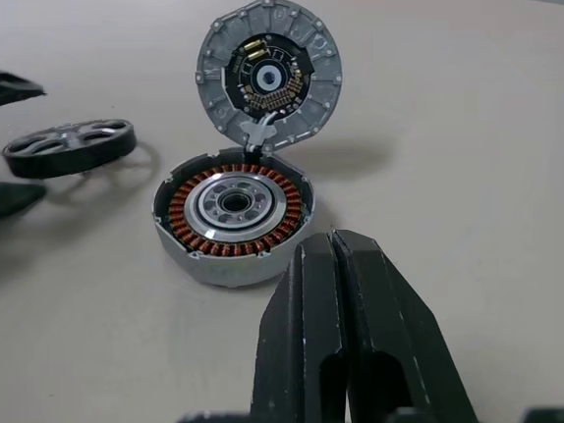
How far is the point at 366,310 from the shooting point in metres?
0.067

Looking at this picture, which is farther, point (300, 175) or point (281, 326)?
point (300, 175)

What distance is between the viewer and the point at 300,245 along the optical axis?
0.285 feet

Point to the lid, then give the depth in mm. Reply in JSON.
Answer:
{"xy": [268, 73], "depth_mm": 239}

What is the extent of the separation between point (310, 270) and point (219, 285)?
0.458 feet

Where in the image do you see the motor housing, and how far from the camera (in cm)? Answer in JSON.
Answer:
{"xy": [233, 217], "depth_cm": 21.6}

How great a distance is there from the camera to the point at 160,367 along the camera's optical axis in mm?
176

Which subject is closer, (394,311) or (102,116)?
(394,311)

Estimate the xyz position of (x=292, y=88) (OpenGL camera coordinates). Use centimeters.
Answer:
(0.7, 7.7, -24.1)

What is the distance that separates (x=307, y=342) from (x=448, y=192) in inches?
8.83

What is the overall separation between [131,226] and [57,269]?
4.6 centimetres

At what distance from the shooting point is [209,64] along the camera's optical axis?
0.240 meters

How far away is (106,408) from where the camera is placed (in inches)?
6.44

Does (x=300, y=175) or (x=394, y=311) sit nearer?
(x=394, y=311)

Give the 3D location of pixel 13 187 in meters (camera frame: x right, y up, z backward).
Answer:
(-0.174, 0.015, -0.249)

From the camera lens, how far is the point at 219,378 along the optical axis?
173mm

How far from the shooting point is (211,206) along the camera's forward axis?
22.3 cm

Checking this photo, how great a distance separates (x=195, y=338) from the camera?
18.7 centimetres

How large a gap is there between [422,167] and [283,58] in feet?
0.408
